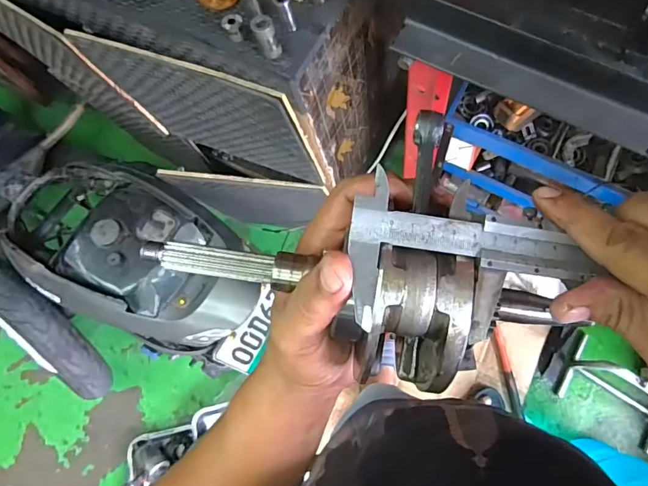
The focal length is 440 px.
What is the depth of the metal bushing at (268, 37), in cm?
57.7
